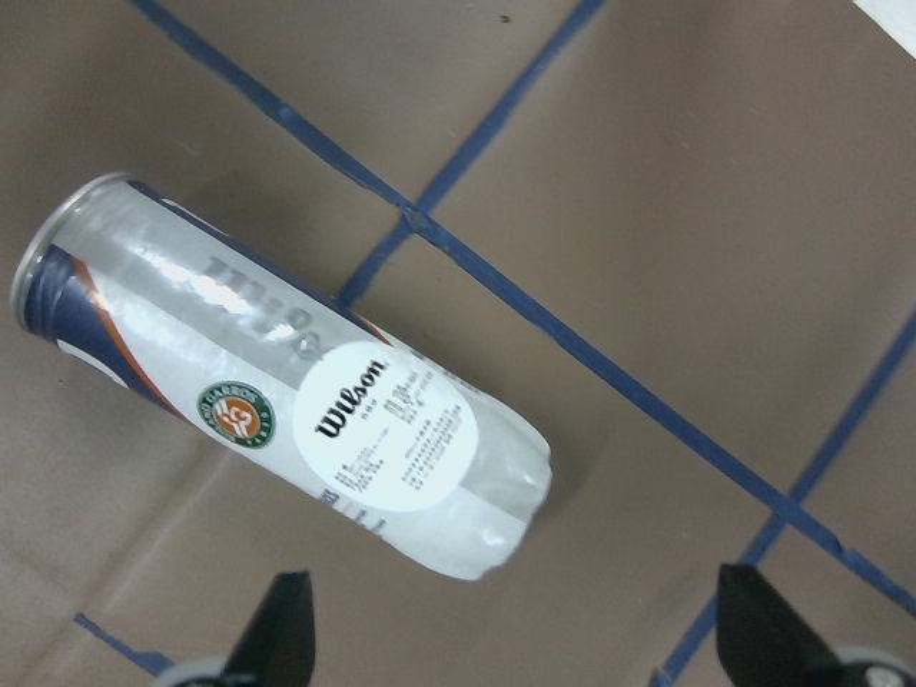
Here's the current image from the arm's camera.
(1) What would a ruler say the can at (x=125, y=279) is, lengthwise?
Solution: Roughly 8.3 inches.
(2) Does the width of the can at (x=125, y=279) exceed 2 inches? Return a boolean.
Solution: True
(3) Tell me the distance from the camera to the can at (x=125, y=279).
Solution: Roughly 9.4 inches.
